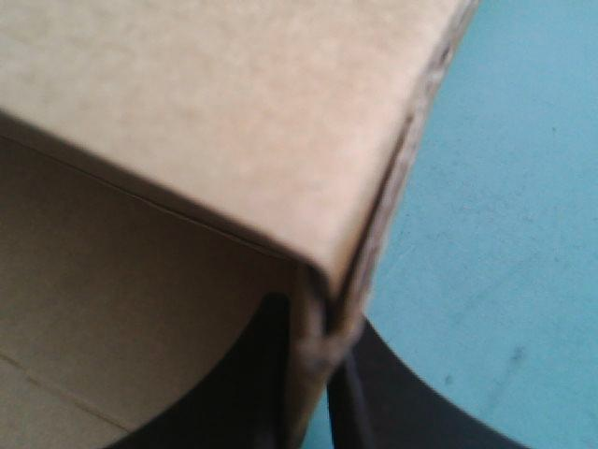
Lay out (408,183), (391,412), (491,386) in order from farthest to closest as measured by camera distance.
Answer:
(408,183) > (491,386) > (391,412)

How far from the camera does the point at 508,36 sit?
1.071 ft

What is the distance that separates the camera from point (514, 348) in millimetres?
231

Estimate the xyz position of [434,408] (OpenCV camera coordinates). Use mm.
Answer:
(20, 31, 69)

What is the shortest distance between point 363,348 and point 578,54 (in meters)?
0.324

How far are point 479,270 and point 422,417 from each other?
199 mm

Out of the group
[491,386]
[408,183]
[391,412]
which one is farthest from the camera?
[408,183]

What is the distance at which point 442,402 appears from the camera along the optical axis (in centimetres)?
7.2

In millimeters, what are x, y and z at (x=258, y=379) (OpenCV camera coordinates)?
(-7, 30, 78)

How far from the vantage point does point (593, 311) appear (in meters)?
0.241

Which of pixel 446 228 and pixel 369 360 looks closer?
pixel 369 360

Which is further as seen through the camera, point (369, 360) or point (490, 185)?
point (490, 185)

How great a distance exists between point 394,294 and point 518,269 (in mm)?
69

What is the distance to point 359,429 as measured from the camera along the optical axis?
0.063 meters

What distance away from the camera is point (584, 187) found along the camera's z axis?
0.275 meters

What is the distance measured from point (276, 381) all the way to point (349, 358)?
0.047 feet

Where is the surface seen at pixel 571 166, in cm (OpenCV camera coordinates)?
(16.5, -2.2, 28.1)

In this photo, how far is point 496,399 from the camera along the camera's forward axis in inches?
8.67

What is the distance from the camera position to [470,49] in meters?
0.320

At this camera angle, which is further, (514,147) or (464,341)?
(514,147)

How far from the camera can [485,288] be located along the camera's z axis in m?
0.244

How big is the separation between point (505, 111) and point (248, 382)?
0.276 m

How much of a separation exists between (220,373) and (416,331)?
0.565 ft
